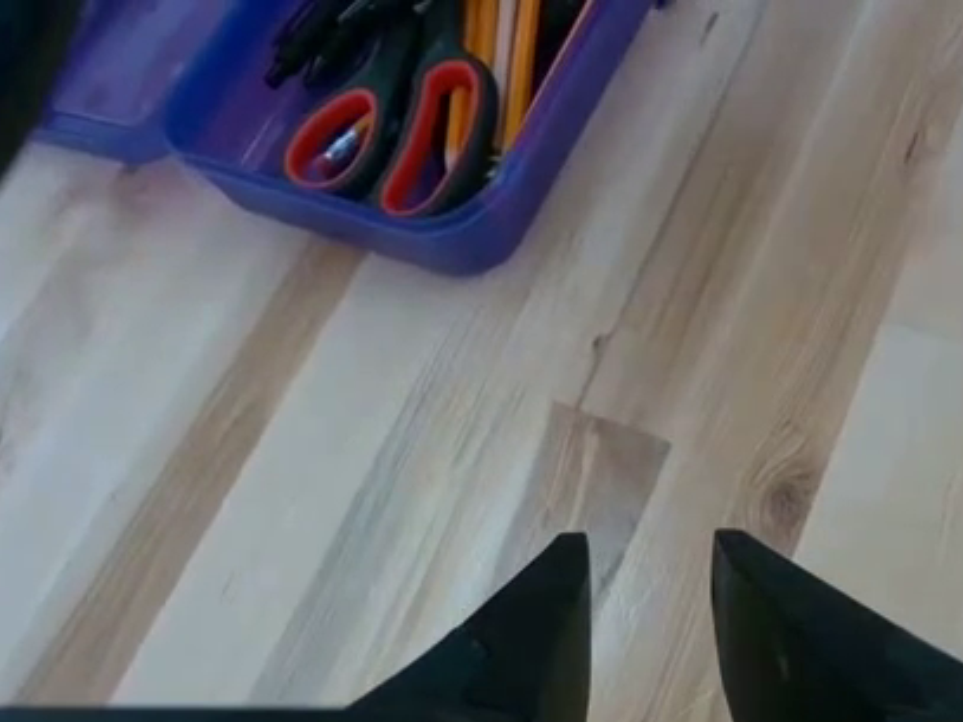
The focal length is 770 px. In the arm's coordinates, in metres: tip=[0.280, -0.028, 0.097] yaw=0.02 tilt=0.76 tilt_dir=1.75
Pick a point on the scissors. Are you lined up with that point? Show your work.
Scissors: at (358, 155)
Spot straight below the gripper: (685, 657)
Gap right in the picture: about -0.102 m
Gap up in the picture: about 0.162 m
Picture right, in the arm's axes = (cos(yaw), sin(yaw)) = (cos(0.02), sin(0.02)) = (1.000, 0.020)
Picture up, in the arm's axes = (-sin(yaw), cos(yaw)) = (-0.020, 1.000)
Move = gap right * picture right + gap up * picture up = -0.102 * (1.000, 0.020) + 0.162 * (-0.020, 1.000) = (-0.105, 0.160) m
Goal = tip + move = (0.280, -0.028) + (-0.105, 0.160) = (0.175, 0.132) m
Length of the move = sqrt((-0.105)^2 + 0.160^2) = 0.191 m
Lined up (within 0.02 m)? 0.191 >= 0.02, so no
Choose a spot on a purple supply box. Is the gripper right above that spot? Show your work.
Purple supply box: at (233, 119)
Spot straight below the gripper: (685, 657)
Gap right in the picture: about -0.163 m
Gap up in the picture: about 0.199 m
Picture right, in the arm's axes = (cos(yaw), sin(yaw)) = (cos(0.02), sin(0.02)) = (1.000, 0.020)
Picture up, in the arm's axes = (-sin(yaw), cos(yaw)) = (-0.020, 1.000)
Move = gap right * picture right + gap up * picture up = -0.163 * (1.000, 0.020) + 0.199 * (-0.020, 1.000) = (-0.167, 0.196) m
Goal = tip + move = (0.280, -0.028) + (-0.167, 0.196) = (0.113, 0.168) m
Length of the move = sqrt((-0.167)^2 + 0.196^2) = 0.257 m
Lined up (within 0.02 m)? 0.257 >= 0.02, so no
